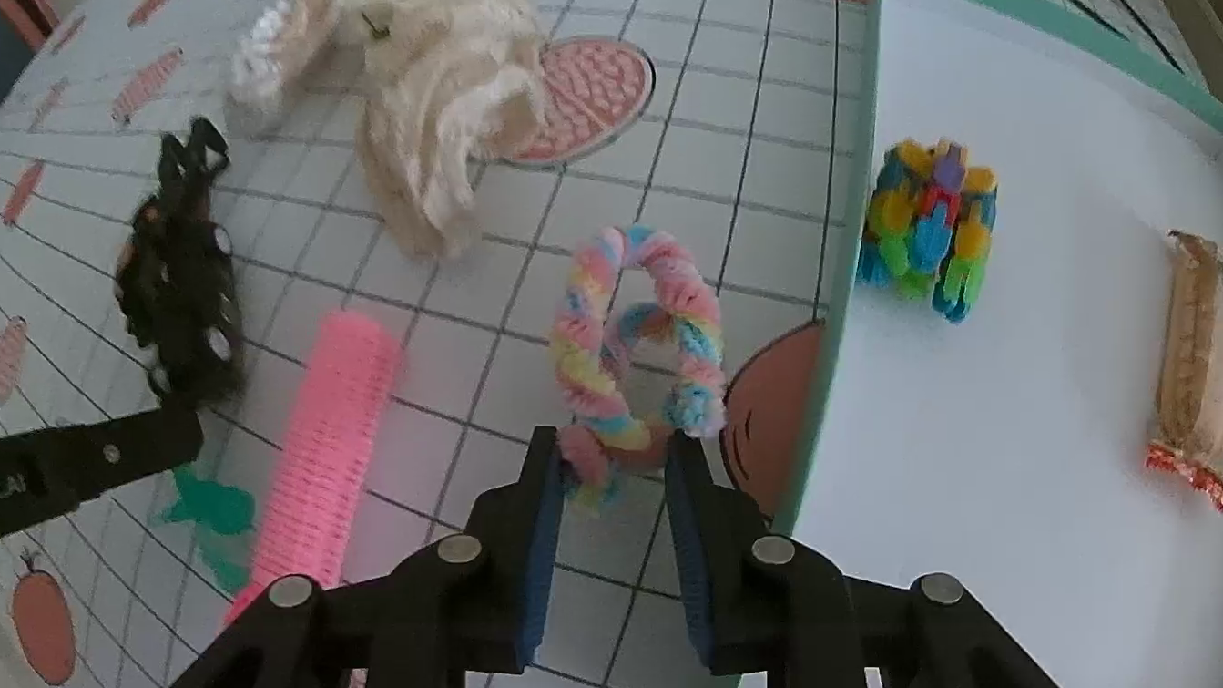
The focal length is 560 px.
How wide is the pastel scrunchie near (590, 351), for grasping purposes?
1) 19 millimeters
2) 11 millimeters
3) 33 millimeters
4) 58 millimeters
3
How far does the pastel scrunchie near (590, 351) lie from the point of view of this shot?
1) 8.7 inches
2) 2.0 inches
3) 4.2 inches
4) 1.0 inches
3
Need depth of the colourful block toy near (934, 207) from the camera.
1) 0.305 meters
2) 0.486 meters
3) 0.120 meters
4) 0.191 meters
3
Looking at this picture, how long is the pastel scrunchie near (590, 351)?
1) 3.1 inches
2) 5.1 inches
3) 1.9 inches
3
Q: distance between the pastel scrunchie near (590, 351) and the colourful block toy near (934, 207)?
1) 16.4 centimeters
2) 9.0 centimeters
2
